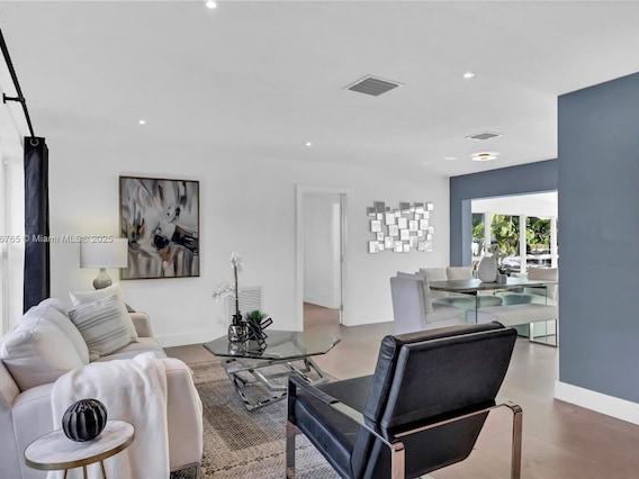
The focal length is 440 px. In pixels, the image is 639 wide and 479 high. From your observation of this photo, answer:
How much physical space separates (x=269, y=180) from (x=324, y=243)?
331 centimetres

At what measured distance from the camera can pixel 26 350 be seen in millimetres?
2070

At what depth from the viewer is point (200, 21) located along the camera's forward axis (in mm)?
2364

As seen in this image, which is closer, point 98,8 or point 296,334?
point 98,8

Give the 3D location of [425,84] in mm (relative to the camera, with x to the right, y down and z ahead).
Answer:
(810, -1175, 3302)

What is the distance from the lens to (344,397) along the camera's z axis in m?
2.27

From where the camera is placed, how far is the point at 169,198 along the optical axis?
5.43m

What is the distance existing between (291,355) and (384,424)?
5.59ft

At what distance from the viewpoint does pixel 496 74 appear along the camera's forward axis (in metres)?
3.11

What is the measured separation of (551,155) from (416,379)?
5531 mm

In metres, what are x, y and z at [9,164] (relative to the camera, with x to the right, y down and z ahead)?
(-3.17, -0.76, 4.53)

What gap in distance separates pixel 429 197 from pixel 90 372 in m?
6.60

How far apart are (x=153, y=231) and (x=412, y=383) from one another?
4422 millimetres

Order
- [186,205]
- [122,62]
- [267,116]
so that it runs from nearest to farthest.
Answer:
[122,62] < [267,116] < [186,205]

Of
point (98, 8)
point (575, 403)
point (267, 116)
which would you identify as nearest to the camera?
point (98, 8)

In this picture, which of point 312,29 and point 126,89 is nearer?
point 312,29

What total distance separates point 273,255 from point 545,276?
364 cm

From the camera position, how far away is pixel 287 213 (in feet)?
20.5

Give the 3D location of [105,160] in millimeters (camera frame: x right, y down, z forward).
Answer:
(-2482, -919, 5116)

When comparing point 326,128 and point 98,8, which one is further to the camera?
point 326,128

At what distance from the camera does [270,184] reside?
614 cm

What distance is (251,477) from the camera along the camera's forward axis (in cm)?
242

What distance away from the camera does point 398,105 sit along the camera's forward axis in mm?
3803
